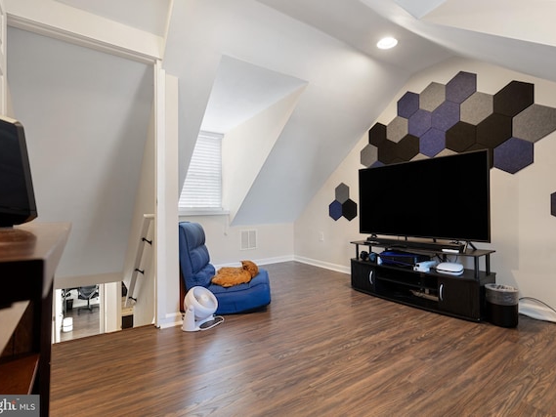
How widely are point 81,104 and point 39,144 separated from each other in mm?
551

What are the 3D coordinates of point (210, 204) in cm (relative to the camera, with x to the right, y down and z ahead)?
(-111, -6, 496)

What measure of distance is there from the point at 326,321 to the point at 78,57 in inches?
119

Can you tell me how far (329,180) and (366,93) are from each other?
1.50 meters

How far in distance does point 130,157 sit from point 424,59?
344 centimetres

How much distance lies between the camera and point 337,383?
175cm

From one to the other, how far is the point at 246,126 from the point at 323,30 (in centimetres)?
202

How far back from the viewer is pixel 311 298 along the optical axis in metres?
3.37

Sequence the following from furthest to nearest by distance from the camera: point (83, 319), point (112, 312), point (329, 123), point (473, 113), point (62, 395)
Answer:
point (83, 319) > point (112, 312) > point (329, 123) > point (473, 113) > point (62, 395)

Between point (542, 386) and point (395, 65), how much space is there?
328cm

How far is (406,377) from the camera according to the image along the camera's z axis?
180cm

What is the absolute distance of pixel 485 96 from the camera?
3.07 metres

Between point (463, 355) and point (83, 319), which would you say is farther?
point (83, 319)

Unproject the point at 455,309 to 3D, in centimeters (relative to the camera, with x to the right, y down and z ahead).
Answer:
(163, 92, 270)

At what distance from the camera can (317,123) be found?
395 cm

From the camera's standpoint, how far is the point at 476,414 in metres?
1.47

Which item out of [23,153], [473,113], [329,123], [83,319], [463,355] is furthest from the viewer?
[83,319]

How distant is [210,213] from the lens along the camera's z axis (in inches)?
185

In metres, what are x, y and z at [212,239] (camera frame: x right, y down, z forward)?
(-1.04, 0.50, 4.77)

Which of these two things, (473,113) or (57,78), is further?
(473,113)

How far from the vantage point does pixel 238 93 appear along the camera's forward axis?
3693mm

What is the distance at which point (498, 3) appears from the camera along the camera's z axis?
1.68m

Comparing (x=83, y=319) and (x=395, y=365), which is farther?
(x=83, y=319)
